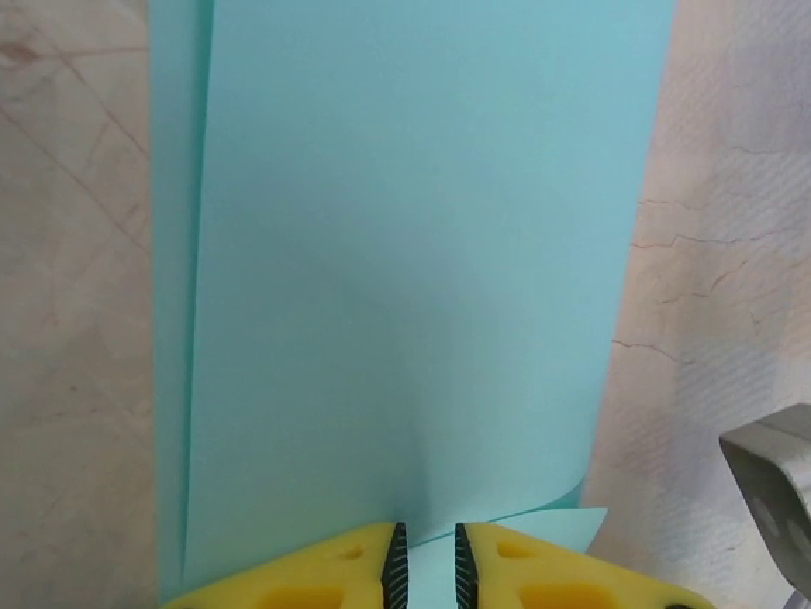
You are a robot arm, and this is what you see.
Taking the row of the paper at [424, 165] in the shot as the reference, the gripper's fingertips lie below it.
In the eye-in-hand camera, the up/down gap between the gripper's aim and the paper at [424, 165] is 2.3in up.
